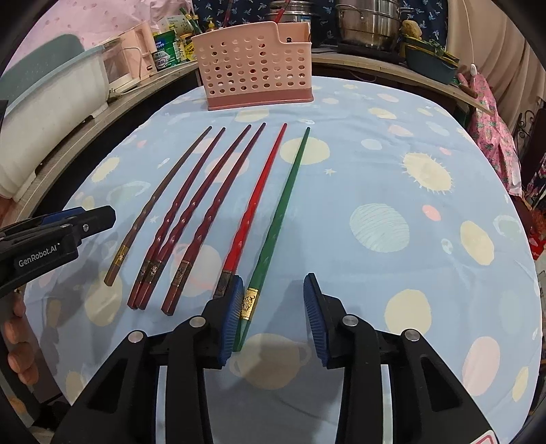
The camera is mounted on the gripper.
Operator: which one is more distant the spot at pixel (253, 410) or the spot at pixel (182, 293)
Reply in plain English.
Robot: Looks like the spot at pixel (182, 293).
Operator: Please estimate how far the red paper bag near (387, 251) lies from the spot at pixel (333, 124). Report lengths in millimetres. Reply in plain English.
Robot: I don't see a red paper bag.
Operator: Give a pixel on the green chopstick, and its distance along the optical axis in millimetres.
Robot: (277, 225), 154 millimetres
Operator: The spot at pixel (286, 122): less than 530 millimetres from camera?
Robot: Yes
